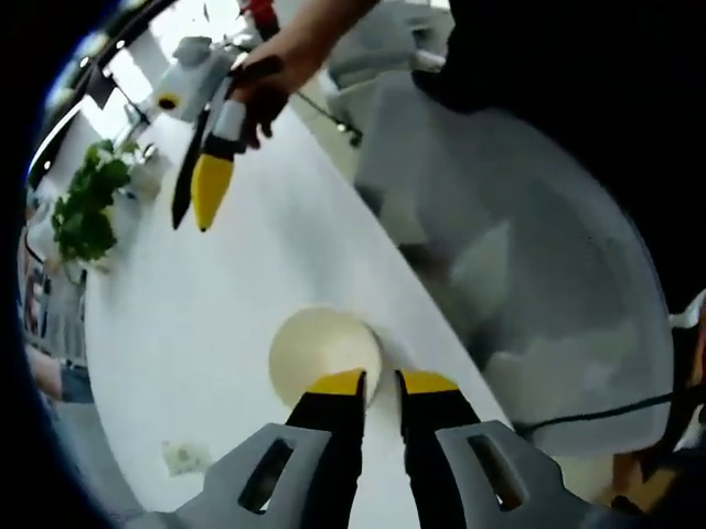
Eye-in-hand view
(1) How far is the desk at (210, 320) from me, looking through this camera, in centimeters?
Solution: Approximately 26.4 centimeters.
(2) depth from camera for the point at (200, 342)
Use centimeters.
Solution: Approximately 25.5 centimeters.
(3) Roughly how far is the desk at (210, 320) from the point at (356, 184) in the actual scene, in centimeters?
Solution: Approximately 28.0 centimeters.
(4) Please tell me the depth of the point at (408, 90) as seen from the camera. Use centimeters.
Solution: Approximately 17.6 centimeters.
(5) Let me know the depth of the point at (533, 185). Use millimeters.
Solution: Approximately 149 millimeters.
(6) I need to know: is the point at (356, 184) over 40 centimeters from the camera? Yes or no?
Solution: No.
